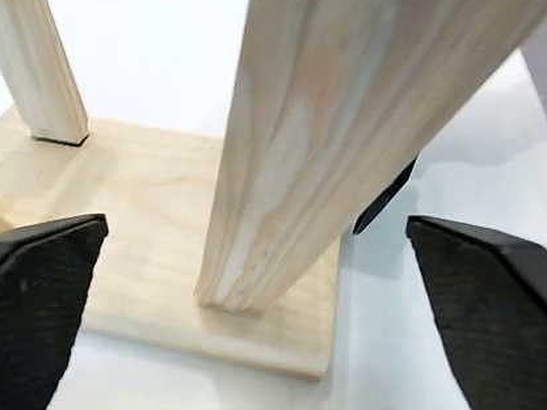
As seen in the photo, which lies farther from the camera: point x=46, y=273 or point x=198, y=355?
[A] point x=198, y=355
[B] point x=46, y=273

A

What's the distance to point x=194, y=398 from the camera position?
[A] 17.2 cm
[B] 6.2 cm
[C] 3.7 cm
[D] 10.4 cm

A

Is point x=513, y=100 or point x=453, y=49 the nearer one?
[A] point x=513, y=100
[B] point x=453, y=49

B

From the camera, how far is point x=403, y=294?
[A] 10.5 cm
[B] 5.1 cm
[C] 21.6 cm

C

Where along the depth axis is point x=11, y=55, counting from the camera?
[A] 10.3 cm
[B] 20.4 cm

B

